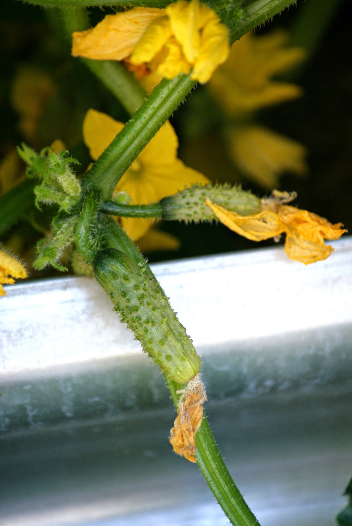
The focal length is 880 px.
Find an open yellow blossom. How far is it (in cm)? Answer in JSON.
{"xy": [287, 223], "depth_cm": 30.2}
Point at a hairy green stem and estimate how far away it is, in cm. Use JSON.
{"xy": [137, 133], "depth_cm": 28.6}
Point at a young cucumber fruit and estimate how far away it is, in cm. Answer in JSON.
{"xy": [147, 313], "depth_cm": 26.5}
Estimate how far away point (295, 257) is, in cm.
30.7
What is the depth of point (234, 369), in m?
0.321
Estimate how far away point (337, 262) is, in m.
0.316
